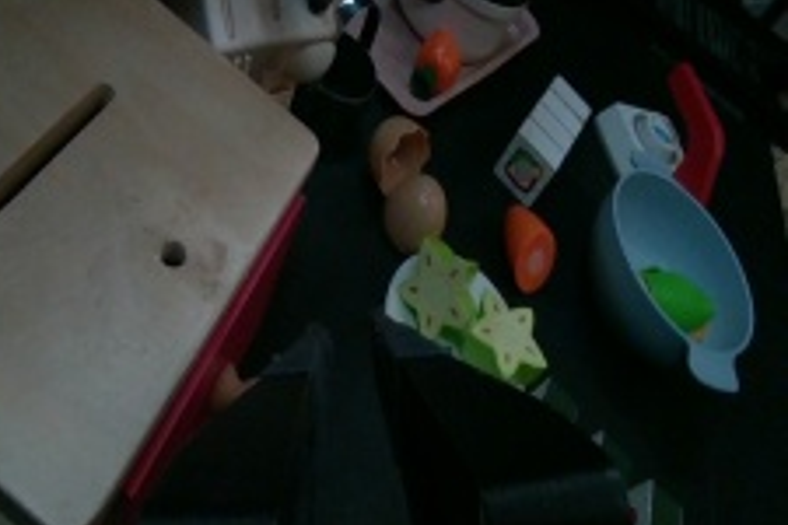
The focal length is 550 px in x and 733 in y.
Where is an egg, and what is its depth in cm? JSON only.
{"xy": [415, 211], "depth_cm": 45.8}
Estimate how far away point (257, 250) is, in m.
0.264
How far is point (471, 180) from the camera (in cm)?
55.4
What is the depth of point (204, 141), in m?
0.278
